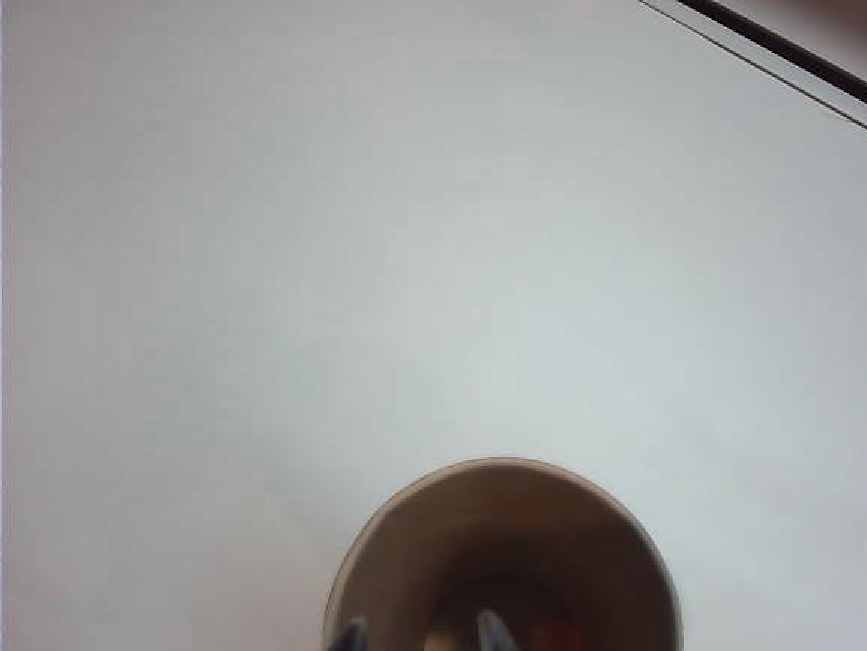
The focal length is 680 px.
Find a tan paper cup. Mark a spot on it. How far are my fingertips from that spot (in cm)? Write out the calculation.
Where the fingertips would meet: at (425, 624), depth ≈ 9.6 cm
Tan paper cup: at (516, 537), depth ≈ 20.2 cm
Forward = object depth - fingertip depth = 20.2 - 9.6 = 10.6 cm
Right of the fingertips ≈ 1.7 cm
Down from the fingertips ≈ 1.6 cm
Distance = √(forward² + right² + down²) = √(10.6² + 1.7² + 1.6²) = 10.9 cm
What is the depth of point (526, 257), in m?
0.313
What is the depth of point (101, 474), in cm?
26.6
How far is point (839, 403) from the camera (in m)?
0.276
